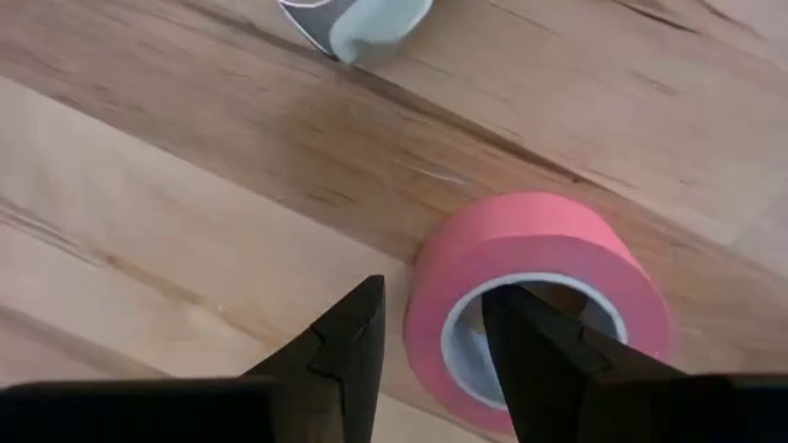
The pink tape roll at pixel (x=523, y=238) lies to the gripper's right.
